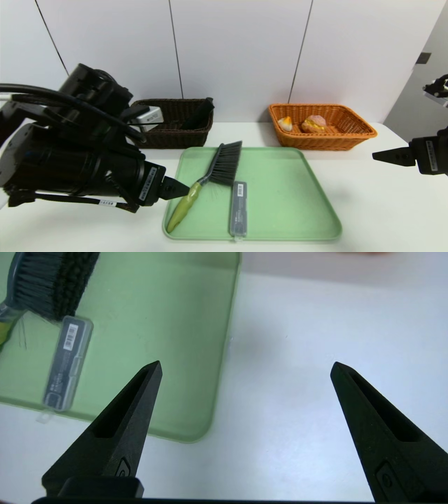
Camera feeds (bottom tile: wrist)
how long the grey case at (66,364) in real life 12.9cm.
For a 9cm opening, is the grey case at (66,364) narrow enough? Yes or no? yes
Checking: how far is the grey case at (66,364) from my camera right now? Looks like 29.8cm.
